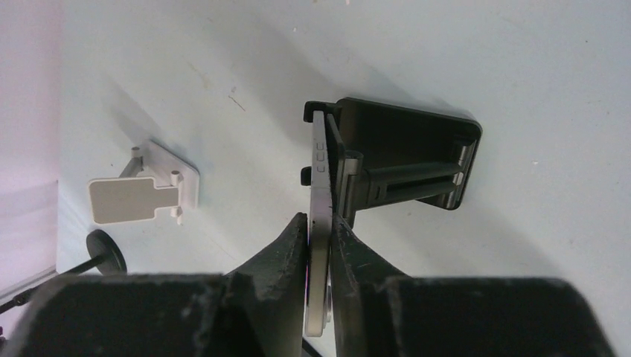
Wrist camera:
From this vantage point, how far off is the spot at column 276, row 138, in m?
about 0.322 m
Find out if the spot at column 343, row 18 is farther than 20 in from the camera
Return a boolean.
false
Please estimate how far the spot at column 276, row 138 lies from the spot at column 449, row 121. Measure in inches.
about 6.5 in
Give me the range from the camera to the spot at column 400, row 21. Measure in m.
about 0.227 m
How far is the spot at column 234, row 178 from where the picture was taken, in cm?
about 37.5 cm
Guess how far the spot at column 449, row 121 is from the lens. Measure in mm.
about 225 mm
